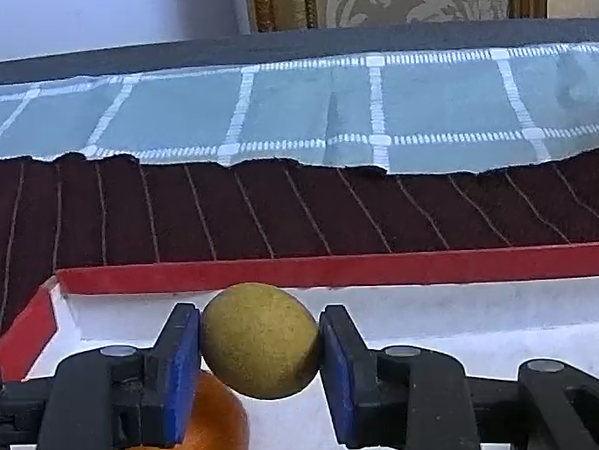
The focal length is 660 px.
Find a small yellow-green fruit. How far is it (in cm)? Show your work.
Location: (260, 339)
Edges: (260, 283), (260, 399)
Apparent size = 399 − 283 = 116 px
True size ≈ 2.6 cm
Depth = focal length × true size ÷ apparent size = 660 × 2.6 ÷ 116 = 14.8 cm
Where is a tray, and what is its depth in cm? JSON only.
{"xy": [440, 266], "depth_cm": 21.9}
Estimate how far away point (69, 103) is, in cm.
47.4
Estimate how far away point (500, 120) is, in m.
0.378
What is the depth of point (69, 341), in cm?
23.3
